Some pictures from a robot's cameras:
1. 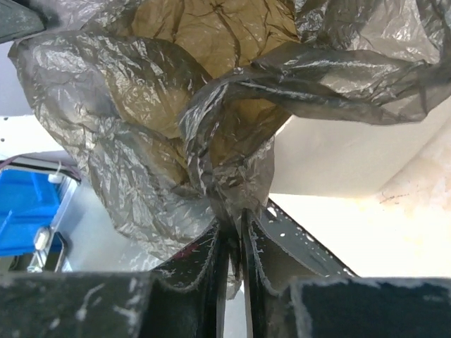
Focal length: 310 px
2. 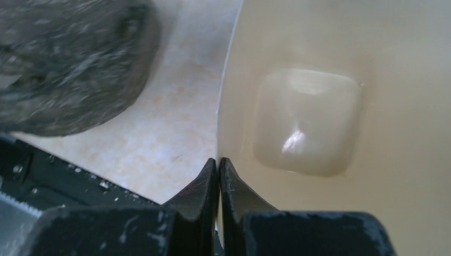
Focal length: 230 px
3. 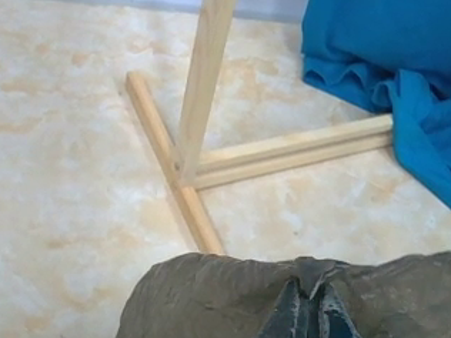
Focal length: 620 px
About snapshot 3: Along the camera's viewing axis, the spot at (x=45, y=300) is 0.504 metres out.
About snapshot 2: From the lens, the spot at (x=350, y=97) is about 0.305 metres away.
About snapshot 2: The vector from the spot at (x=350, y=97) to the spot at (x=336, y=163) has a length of 0.091 metres.
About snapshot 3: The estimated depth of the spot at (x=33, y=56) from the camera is 0.663 metres.
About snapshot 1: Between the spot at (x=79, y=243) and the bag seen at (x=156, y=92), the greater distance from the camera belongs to the spot at (x=79, y=243).
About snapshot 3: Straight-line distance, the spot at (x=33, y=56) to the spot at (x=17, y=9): 0.073 metres.
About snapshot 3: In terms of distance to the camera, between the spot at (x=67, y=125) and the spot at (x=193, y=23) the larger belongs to the spot at (x=193, y=23).
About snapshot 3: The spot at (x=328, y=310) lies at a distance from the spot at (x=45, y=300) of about 0.425 metres.
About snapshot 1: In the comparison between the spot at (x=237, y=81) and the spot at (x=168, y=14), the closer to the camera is the spot at (x=237, y=81).
